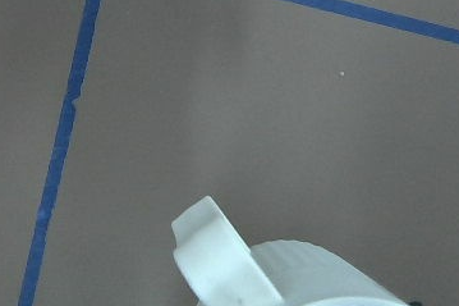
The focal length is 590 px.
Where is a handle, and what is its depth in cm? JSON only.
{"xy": [215, 260], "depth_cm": 18.5}
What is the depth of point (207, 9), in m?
0.398
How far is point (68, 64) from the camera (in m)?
0.390
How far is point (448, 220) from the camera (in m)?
0.460
